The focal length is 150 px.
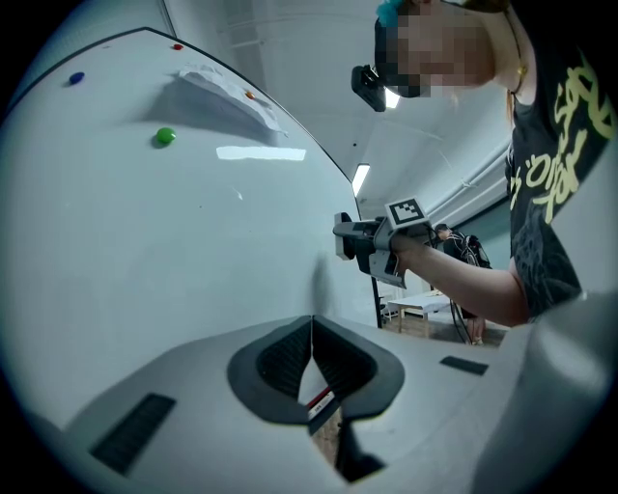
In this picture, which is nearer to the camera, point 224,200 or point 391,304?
point 224,200

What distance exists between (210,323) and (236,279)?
0.225 feet

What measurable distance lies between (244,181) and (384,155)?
3365 millimetres

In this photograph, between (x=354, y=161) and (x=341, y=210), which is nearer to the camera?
(x=341, y=210)

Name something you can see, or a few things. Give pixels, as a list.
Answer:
- ledge (316, 396)

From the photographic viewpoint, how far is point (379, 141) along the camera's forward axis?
2231mm

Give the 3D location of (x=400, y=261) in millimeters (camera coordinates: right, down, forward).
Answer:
(171, 28, 249)

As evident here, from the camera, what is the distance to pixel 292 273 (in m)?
0.285

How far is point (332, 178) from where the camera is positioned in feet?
2.068

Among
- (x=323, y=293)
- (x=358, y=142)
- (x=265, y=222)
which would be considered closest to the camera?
(x=265, y=222)

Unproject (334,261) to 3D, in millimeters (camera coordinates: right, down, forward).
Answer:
(77, 46, 438)

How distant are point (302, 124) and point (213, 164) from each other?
2659 mm

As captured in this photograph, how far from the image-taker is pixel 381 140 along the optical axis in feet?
7.215

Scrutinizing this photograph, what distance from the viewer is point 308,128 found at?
6.927ft

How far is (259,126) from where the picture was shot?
313 millimetres

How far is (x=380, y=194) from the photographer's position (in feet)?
12.492

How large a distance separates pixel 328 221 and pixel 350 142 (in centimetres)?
277.7

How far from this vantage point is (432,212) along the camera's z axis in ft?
7.508
